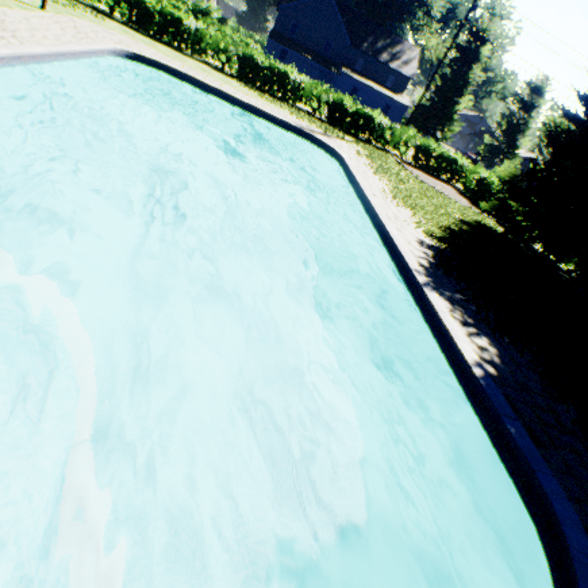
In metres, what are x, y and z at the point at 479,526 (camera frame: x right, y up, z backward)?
(2.37, -2.93, -5.73)

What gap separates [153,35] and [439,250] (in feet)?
71.5

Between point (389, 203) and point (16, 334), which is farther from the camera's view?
point (389, 203)

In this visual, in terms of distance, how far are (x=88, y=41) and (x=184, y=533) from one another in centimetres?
1606

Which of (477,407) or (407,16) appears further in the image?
(407,16)

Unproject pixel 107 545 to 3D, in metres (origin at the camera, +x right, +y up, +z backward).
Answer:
(-1.84, -2.47, -4.66)

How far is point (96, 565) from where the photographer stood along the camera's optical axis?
4479mm

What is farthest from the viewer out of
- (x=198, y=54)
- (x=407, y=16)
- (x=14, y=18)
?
(x=407, y=16)

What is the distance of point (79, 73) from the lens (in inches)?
542

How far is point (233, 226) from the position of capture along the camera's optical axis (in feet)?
45.1

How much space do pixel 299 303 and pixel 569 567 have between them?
7.65 m

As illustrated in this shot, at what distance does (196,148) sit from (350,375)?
577 inches

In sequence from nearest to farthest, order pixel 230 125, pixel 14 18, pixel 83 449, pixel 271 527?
pixel 83 449, pixel 271 527, pixel 14 18, pixel 230 125

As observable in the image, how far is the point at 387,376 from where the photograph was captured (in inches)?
353

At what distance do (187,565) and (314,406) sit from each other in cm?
351

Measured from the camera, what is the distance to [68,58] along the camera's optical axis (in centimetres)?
1255

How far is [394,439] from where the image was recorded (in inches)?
318

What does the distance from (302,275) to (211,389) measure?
624 centimetres

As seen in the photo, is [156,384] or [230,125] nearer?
[156,384]

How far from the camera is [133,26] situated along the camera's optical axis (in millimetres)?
23466

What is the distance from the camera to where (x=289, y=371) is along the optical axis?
8.47 m

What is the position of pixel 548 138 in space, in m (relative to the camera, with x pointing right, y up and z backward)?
(10.58, 6.49, -16.97)

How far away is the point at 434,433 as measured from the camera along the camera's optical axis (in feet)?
23.2
